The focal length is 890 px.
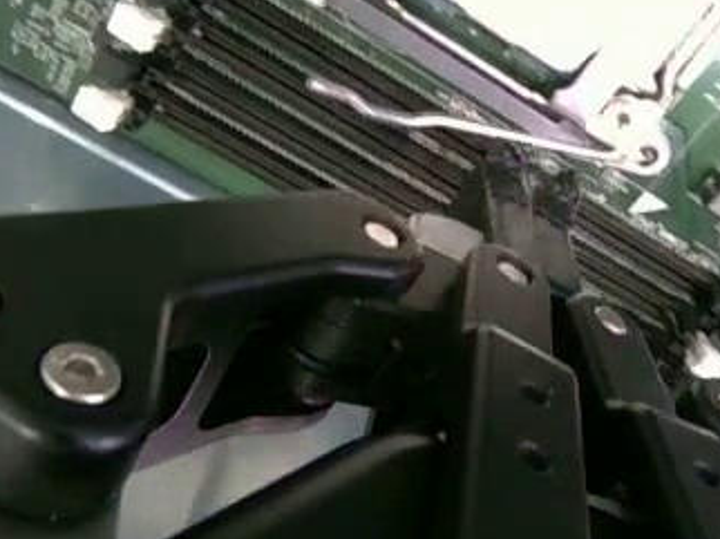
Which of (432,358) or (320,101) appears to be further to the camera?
(320,101)

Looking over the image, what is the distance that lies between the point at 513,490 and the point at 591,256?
0.140 metres

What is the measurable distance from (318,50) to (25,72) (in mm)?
67

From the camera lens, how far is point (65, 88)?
204 millimetres

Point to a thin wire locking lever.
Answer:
(443, 121)

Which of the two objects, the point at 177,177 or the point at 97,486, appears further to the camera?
the point at 177,177

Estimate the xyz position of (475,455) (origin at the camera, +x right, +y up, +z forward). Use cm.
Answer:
(1.0, -1.6, 7.8)

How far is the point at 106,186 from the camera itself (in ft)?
0.658

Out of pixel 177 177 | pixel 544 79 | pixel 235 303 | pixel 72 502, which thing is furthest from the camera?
pixel 177 177

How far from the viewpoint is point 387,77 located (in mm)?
191

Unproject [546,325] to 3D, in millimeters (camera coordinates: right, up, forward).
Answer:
(23, -7, 110)

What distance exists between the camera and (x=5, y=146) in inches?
7.83

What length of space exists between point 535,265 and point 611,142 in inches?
2.81

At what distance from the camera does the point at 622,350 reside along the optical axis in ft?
0.377

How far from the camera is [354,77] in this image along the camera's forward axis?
0.192 m

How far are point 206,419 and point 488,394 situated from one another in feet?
0.110

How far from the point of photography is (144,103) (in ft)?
0.633

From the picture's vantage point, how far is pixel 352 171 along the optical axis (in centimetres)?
20.4
